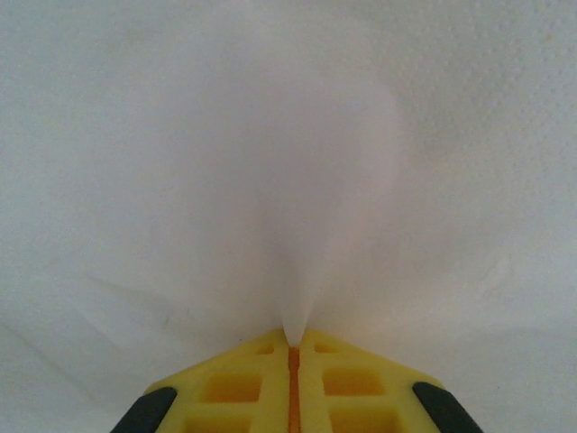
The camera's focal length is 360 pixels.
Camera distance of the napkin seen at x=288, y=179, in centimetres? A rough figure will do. Approximately 8 centimetres.
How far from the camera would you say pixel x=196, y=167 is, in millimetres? Approximately 83 millimetres.
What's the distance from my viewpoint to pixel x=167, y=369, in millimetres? Approximately 95 millimetres.
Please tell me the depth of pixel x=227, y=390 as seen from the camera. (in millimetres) Approximately 71 millimetres.
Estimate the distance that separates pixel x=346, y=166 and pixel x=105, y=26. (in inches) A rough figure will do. Approximately 2 inches.
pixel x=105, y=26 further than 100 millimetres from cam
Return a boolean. False
